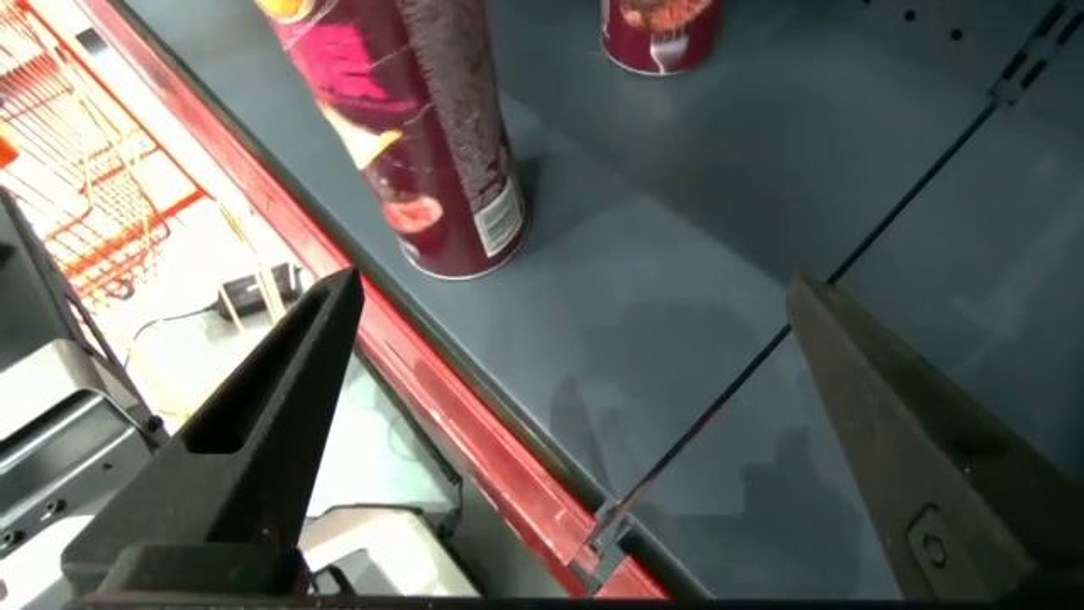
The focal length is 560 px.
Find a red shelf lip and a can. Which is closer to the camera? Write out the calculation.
Red shelf lip: at (449, 414), depth ≈ 27.5 cm
Can: at (431, 138), depth ≈ 19.1 cm
Compare the depths: 19.1 < 27.5
Answer: can
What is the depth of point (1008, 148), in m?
0.275
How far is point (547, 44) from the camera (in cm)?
35.4
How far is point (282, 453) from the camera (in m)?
0.084
